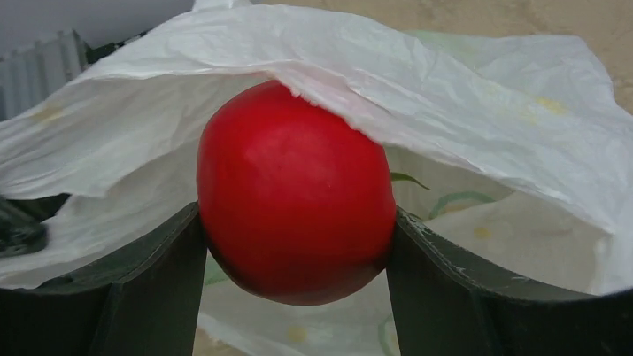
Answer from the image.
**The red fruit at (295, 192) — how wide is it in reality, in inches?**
2.4 in

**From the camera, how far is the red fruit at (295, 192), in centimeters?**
10.7 cm

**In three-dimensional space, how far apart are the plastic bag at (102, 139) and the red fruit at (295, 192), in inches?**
3.7 in

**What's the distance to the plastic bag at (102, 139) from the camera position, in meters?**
0.156 m

